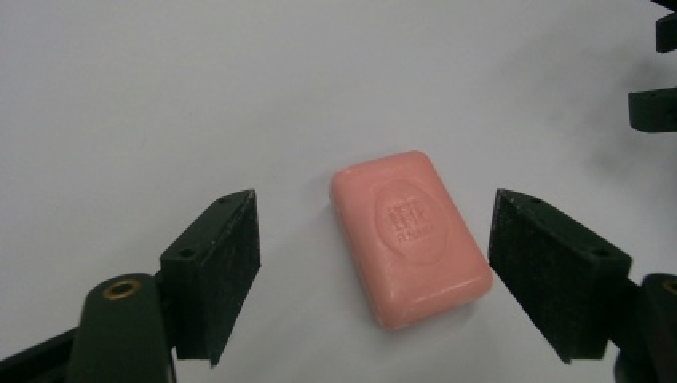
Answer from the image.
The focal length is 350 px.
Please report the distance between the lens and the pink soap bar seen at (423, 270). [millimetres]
144

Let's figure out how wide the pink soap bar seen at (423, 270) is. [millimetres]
50

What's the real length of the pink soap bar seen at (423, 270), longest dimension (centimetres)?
7.4

